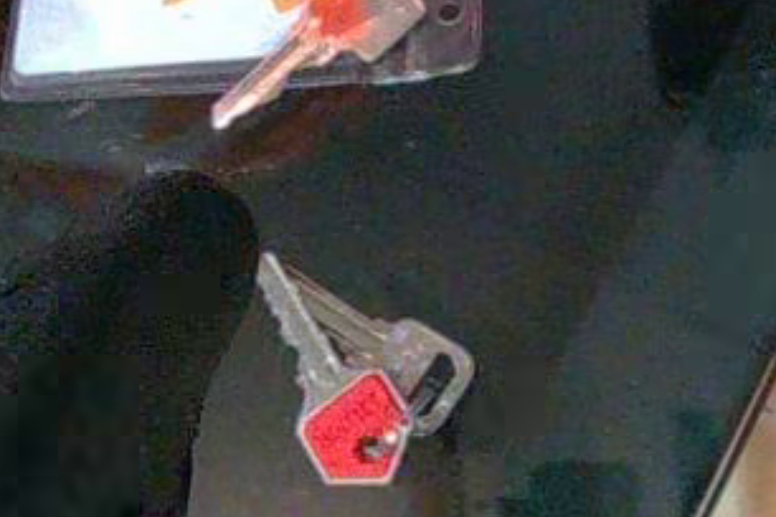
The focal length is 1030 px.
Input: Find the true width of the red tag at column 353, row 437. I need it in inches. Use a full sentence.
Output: Edge to edge, the red tag at column 353, row 437 spans 0.8 inches.
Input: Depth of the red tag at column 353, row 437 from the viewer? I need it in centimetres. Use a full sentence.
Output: The camera is separated from the red tag at column 353, row 437 by 20.4 centimetres.
